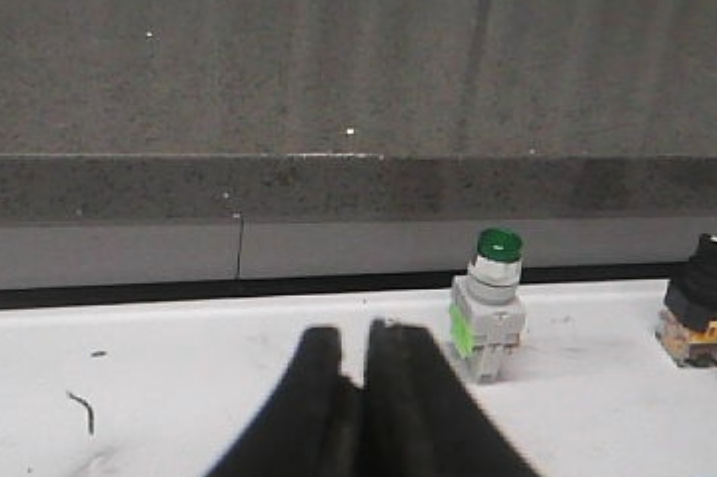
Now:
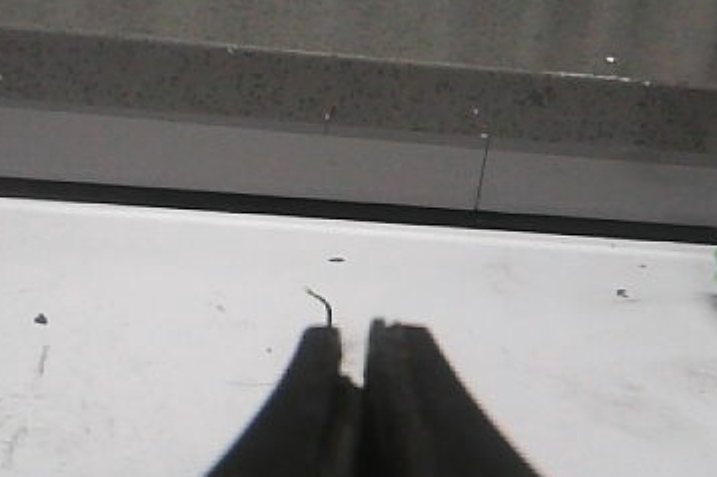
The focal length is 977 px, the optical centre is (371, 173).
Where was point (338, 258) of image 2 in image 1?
[100, 351]
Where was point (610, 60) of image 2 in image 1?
[350, 133]
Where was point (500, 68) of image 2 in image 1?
[244, 154]
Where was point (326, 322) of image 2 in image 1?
[88, 427]
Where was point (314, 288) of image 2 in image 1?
[76, 390]
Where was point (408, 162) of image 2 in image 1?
[165, 244]
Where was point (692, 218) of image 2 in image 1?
[432, 263]
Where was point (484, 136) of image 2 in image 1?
[236, 216]
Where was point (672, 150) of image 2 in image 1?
[409, 212]
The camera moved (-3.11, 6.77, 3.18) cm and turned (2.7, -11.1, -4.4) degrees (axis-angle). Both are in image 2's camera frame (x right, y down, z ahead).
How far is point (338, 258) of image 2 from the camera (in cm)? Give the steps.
Match in image 1: (100, 351)
Lens distortion: small
With the camera's turn undone = (100, 351) rotated by (-2.7, 11.1, 4.4) degrees = (280, 378)
Parallax in y = 378 - 258 = 120 px
Pixels from centre = 378 - 173 = 205 px
Depth = (focal length * move down - pixels from centre * move ahead) / parallax = (977 * 6.77 - 205 * 3.18) / 120 = (6614.29 - 651.9) / 120 = 5962.39 / 120 = 49.7 cm
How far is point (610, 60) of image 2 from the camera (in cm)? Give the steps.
Match in image 1: (350, 133)
Lens distortion: small
With the camera's turn undone = (350, 133) rotated by (-2.7, 11.1, 4.4) degrees = (542, 185)
Parallax in y = 185 - 60 = 125 px
Pixels from centre = 185 - 173 = 12 px
Depth = (focal length * move down - pixels from centre * move ahead) / parallax = (977 * 6.77 - 12 * 3.18) / 125 = (6614.29 - 38.16) / 125 = 6576.13 / 125 = 52.6 cm
